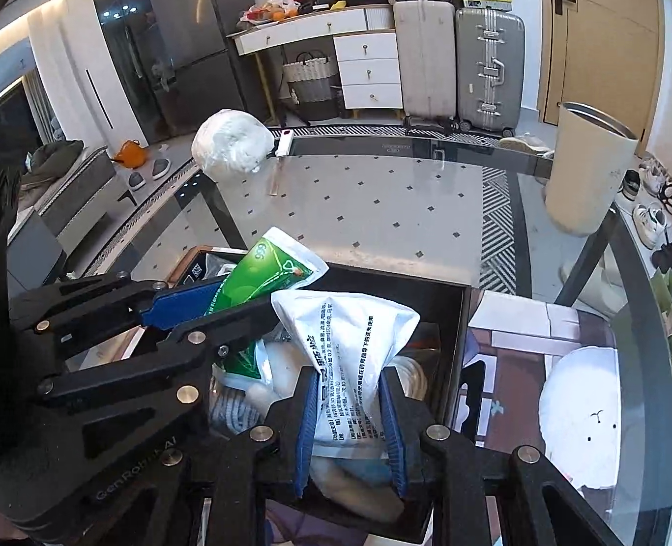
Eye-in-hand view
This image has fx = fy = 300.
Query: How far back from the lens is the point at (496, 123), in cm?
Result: 128.5 cm
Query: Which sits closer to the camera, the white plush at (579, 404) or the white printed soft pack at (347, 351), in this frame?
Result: the white printed soft pack
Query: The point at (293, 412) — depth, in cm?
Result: 8.7 cm
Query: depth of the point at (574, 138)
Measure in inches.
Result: 7.2 in
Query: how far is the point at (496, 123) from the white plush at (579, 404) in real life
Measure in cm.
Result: 159.8 cm
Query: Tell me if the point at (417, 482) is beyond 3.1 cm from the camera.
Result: yes
